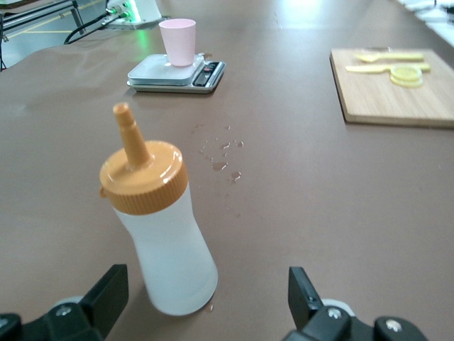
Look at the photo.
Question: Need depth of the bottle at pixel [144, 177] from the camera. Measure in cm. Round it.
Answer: Around 16cm.

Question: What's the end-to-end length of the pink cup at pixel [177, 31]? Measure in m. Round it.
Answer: 0.10m or so.

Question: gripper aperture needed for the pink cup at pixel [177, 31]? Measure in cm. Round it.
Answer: Approximately 6cm.

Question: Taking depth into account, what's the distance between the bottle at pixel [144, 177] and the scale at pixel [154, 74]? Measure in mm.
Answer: Looks like 494mm.

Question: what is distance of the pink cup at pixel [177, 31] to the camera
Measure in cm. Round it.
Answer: Roughly 56cm from the viewpoint.

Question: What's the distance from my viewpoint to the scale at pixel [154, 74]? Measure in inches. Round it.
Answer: Maybe 23in.

